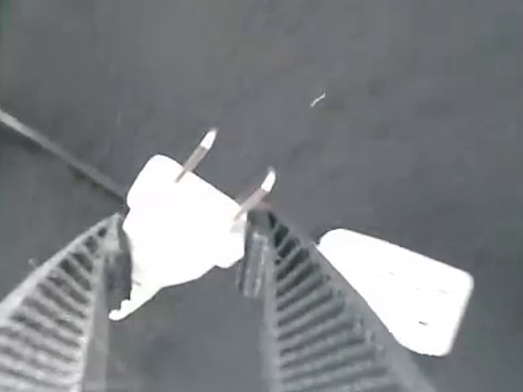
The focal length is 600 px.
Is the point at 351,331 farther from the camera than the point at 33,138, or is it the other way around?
the point at 33,138
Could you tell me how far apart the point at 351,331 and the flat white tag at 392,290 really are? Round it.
14 cm
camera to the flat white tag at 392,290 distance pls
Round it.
23 cm
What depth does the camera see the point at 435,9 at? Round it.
24 cm
